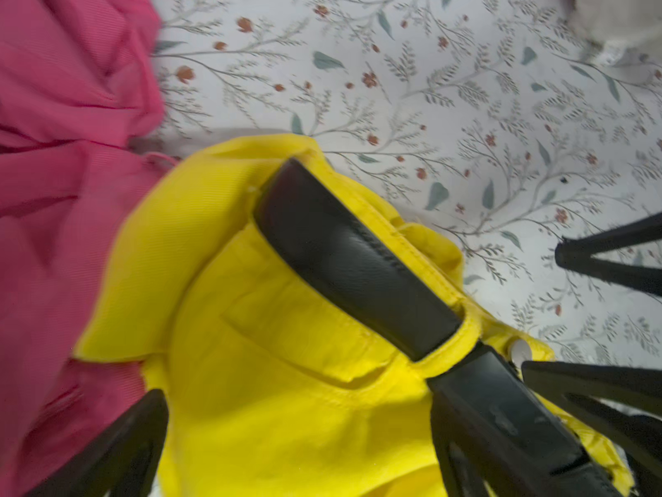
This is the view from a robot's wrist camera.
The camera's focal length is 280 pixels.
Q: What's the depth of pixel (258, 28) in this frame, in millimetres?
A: Around 242 mm
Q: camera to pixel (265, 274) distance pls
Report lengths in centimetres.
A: Around 13.4 cm
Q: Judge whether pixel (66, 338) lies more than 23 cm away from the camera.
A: No
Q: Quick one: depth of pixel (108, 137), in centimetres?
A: Around 15.8 cm
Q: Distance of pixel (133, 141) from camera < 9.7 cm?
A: No
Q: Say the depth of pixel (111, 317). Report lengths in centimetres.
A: Around 11.2 cm
